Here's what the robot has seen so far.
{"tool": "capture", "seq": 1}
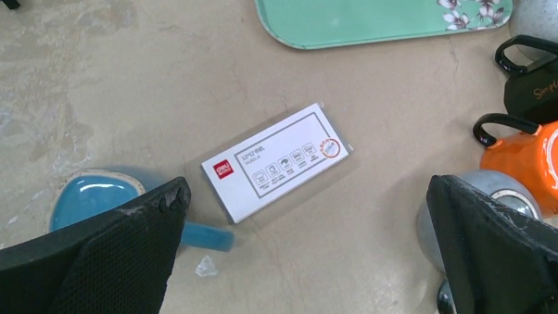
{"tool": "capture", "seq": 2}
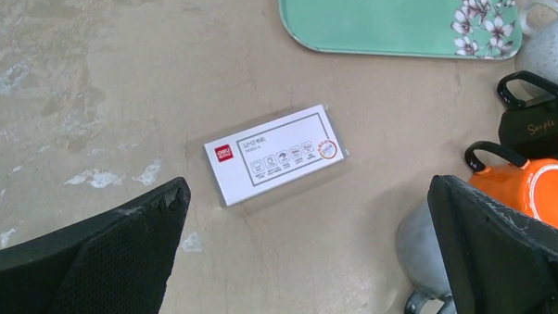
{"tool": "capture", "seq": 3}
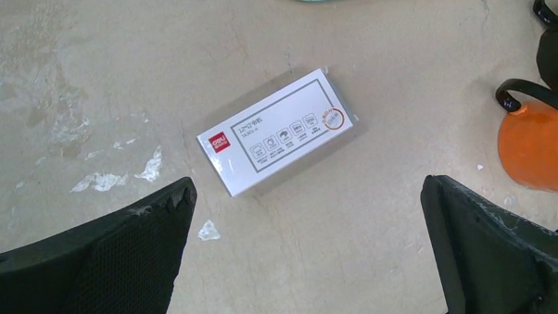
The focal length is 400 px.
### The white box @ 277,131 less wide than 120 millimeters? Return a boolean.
true

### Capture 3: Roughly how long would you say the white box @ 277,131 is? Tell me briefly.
Probably 110 millimeters.

